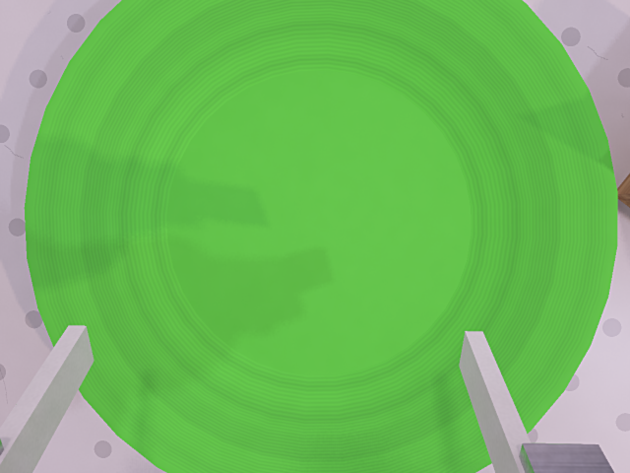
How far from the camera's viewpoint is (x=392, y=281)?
0.669 ft

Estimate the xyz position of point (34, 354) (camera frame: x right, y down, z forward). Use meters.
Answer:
(-0.111, 0.047, 0.214)

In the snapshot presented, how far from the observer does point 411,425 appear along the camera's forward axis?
19.5cm

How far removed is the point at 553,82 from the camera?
0.595ft

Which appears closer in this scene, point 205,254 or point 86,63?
point 86,63

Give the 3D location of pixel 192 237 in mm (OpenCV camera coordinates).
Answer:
(-47, 1, 206)

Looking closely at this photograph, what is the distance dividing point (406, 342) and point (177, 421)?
0.089m

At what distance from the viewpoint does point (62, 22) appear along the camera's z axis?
0.208 meters

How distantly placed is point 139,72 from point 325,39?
0.222ft

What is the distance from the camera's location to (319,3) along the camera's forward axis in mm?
191

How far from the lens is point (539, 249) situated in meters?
0.191

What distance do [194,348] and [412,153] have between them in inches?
4.33

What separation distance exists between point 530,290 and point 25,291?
0.630 ft

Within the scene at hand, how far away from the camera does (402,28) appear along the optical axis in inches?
7.56

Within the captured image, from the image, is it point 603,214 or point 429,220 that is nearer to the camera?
point 603,214

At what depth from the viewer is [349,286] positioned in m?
0.205

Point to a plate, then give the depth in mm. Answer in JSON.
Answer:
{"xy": [320, 227], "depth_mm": 204}
